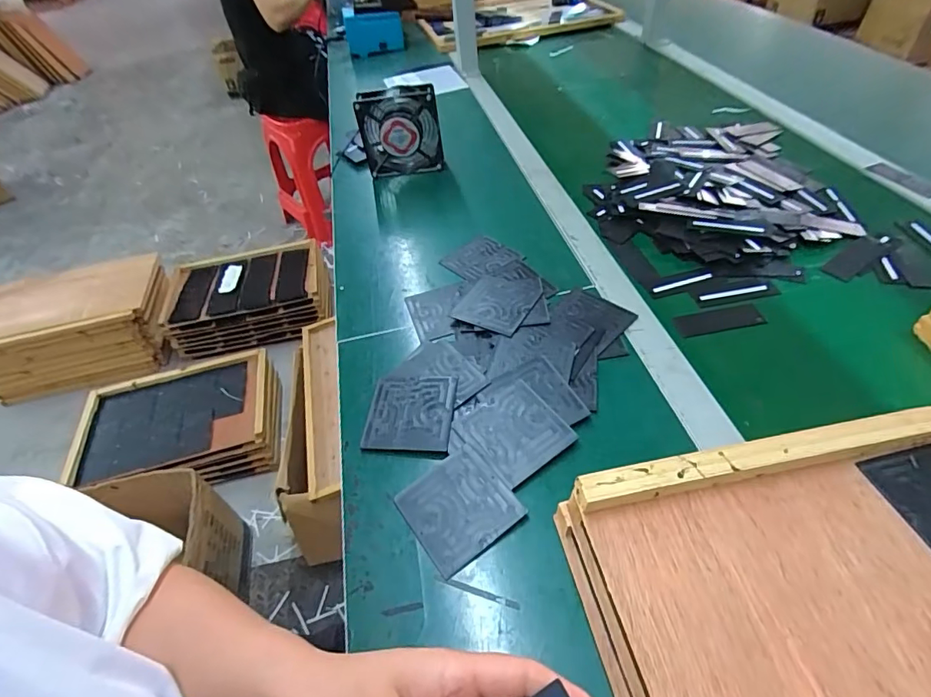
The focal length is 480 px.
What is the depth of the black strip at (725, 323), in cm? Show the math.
Edges: (675, 328), (759, 312)
Physical size: about 9.1 cm
Apparent size = sqrt((759 - 675)^2 + (328 - 312)^2) = 86 px
Depth = focal length * physical size / apparent size = 480 * 9.1 / 86 = 50.8 cm
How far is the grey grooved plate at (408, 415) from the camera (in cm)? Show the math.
Edges: (367, 415), (453, 415)
Physical size: about 8.0 cm
Apparent size = 453 - 367 = 86 px
Depth = focal length * physical size / apparent size = 480 * 8.0 / 86 = 44.7 cm
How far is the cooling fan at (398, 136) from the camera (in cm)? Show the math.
Edges: (393, 86), (406, 175)
Physical size: about 14.0 cm
Apparent size = sqrt((406 - 393)^2 + (175 - 86)^2) = 90 px
Depth = focal length * physical size / apparent size = 480 * 14.0 / 90 = 74.7 cm
